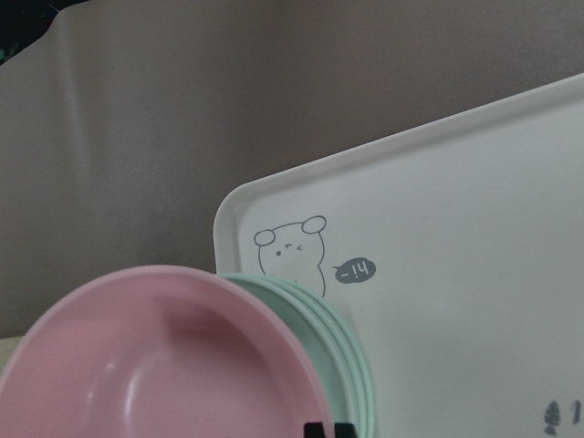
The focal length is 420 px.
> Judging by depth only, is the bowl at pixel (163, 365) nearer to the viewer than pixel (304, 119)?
yes
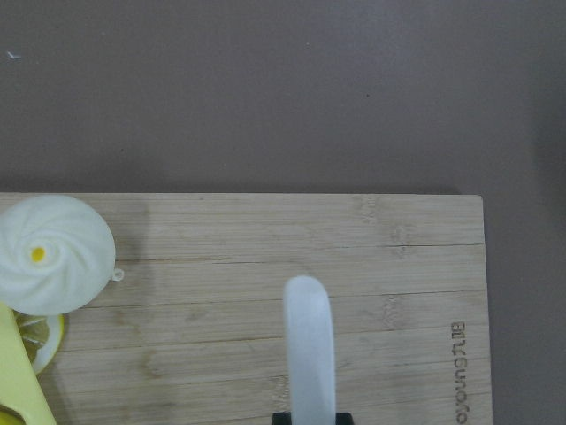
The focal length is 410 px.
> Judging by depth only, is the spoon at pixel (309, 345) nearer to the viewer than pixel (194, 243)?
yes
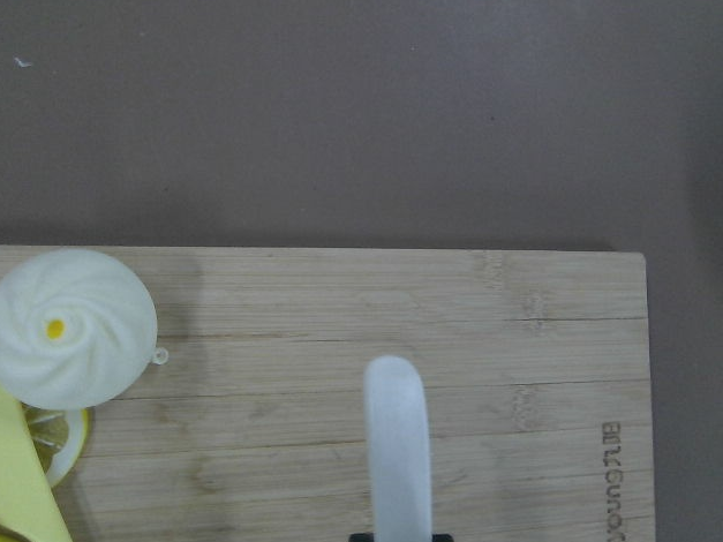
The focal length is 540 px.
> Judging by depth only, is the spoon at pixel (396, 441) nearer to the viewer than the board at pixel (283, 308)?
yes
